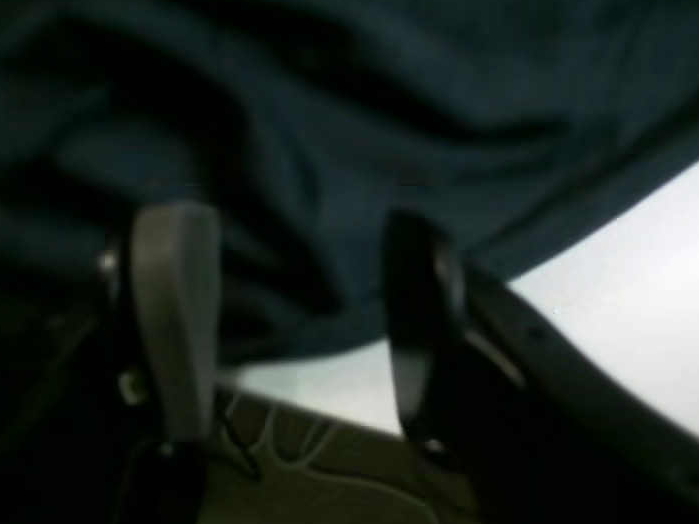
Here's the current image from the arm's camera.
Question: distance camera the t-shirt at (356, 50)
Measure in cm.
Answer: 14.8 centimeters

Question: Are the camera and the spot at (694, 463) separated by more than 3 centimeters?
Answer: yes

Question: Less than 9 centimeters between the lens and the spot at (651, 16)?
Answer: no

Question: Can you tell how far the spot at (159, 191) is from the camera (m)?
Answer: 0.144 meters

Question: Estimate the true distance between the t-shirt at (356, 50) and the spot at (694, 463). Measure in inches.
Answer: 4.8 inches

